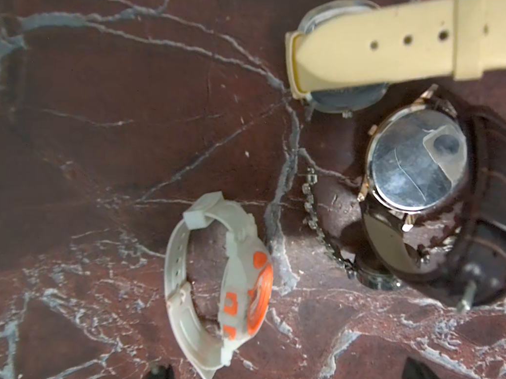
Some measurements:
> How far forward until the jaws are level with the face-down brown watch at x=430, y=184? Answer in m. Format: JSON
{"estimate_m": 0.054}
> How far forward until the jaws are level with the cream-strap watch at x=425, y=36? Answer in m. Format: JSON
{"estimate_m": 0.014}
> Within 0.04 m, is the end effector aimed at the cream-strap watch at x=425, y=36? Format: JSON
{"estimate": false}
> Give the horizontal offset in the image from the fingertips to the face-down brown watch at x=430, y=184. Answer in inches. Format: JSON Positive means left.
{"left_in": -2.2}
